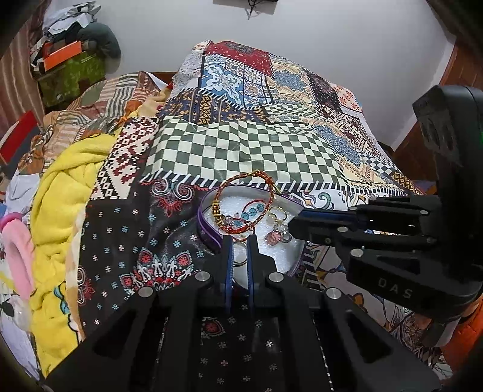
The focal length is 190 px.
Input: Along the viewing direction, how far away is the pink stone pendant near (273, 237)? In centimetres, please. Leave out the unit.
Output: 15.7
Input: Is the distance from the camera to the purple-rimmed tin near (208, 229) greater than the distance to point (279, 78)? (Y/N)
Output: N
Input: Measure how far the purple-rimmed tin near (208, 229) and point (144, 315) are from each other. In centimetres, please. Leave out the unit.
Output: 9.8
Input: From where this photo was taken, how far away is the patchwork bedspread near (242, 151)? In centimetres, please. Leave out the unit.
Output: 22.5
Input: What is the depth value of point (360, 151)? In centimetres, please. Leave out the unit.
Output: 43.3
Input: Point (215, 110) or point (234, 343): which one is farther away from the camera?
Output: point (215, 110)
